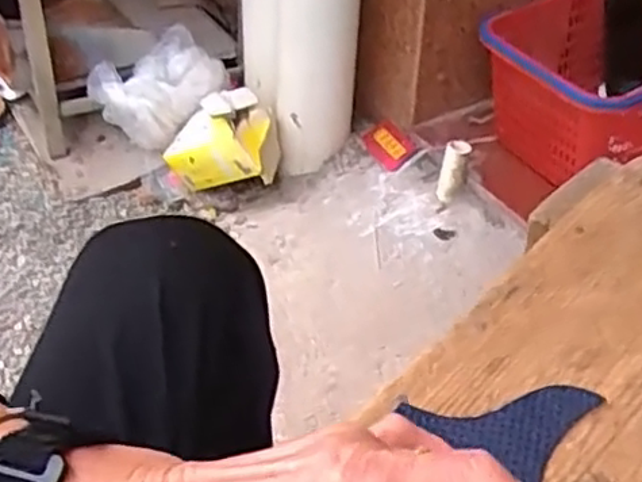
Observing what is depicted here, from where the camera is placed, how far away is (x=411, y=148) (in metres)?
1.143

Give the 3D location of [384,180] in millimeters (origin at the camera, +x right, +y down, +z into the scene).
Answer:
(86, -81, 1123)

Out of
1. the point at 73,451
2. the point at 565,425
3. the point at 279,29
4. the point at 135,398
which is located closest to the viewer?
the point at 73,451

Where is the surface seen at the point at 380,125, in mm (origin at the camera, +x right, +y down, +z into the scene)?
(85, -164, 1179)

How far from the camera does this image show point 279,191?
3.820 ft

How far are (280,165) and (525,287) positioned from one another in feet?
2.581

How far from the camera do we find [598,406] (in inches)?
14.09

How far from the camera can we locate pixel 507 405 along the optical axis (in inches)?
14.37

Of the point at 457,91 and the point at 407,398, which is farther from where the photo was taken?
the point at 457,91

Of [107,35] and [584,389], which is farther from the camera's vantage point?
[107,35]

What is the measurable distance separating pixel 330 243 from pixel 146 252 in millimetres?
636

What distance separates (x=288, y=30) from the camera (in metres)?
1.094

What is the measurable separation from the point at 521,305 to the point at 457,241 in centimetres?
61.0

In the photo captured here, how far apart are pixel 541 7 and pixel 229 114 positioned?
0.429 metres

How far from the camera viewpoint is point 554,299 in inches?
15.90

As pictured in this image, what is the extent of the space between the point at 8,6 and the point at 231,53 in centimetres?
33.2

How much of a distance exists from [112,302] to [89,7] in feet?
3.529

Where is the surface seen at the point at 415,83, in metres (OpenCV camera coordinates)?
(0.129, -0.215, 1.137)

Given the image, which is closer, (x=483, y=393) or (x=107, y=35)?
(x=483, y=393)

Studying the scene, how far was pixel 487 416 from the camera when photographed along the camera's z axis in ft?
1.184

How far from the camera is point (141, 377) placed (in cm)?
43.3

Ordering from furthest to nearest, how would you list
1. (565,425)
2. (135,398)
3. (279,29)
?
(279,29) → (135,398) → (565,425)

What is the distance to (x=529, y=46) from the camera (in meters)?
1.111
